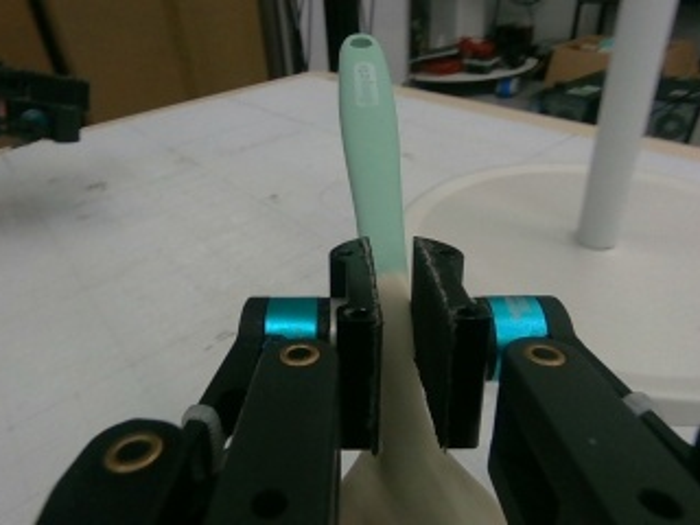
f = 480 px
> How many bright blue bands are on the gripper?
There are two bright blue bands on the gripper.
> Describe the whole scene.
A black gripper holds a kitchen utensil with a pale green handle upright above a white tabletop. To the right, a white pole rises from a round white base. The background is a cluttered room with a cardboard box and assorted equipment.
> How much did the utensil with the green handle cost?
I can't tell from the photo.
> Give me the range from the camera to the spatula at (375,165). [centimetres] Roughly is fine. Answer in JSON.
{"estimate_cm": 16}
> Find the distance between the spot at (329,377) and the camera. [centimetres] Roughly is fine. Answer in JSON.
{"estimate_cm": 6}
